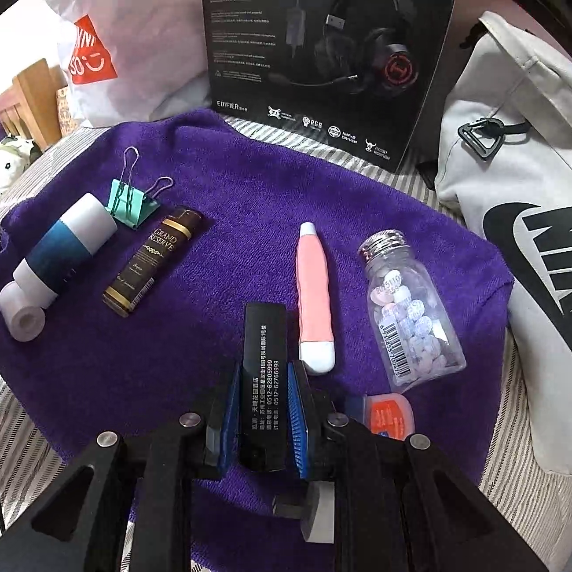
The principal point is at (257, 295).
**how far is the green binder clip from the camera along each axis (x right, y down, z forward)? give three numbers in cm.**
(-8.7, -6.3, 15.7)

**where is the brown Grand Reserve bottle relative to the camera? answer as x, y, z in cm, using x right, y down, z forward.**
(-6.1, -2.1, 14.2)

